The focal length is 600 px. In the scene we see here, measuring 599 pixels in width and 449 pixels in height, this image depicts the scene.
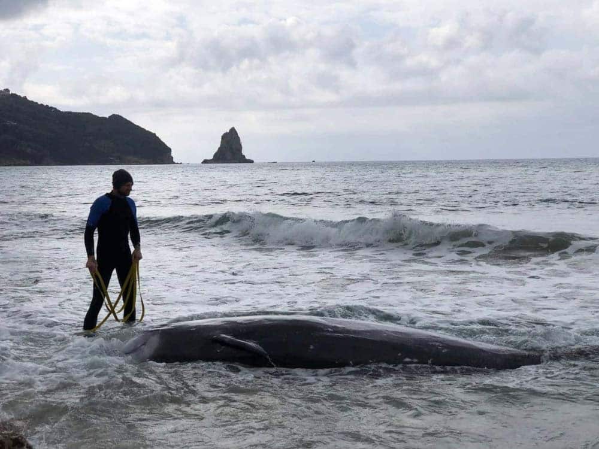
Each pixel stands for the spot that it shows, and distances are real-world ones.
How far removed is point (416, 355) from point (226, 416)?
6.51 ft

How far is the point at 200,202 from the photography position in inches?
1270

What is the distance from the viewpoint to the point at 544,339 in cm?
636

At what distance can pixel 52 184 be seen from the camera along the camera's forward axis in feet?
185

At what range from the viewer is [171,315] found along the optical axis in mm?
7984

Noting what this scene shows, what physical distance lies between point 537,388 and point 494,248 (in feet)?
31.7

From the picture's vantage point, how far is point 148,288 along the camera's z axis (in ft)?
32.9

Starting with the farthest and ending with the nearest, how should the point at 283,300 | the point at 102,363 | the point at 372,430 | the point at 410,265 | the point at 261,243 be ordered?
the point at 261,243, the point at 410,265, the point at 283,300, the point at 102,363, the point at 372,430

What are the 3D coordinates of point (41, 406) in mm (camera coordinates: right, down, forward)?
(-1978, 1391, 4555)

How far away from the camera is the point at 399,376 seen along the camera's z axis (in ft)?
17.0

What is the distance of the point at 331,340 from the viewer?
5.59m

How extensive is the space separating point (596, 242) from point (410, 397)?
35.0 feet

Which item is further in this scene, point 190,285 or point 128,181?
point 190,285

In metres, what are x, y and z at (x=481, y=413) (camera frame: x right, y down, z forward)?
(1.33, 1.39, 4.35)

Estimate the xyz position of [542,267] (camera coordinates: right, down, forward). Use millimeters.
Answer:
(4768, 839, 11656)

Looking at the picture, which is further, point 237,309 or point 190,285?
point 190,285

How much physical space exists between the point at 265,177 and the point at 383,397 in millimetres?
66187

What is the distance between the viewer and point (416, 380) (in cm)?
509

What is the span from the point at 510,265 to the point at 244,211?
15771mm

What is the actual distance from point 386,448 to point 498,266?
890cm

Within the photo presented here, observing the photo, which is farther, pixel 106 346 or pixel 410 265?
pixel 410 265

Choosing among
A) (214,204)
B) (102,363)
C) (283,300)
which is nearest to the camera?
(102,363)

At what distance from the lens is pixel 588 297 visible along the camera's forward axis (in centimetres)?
854
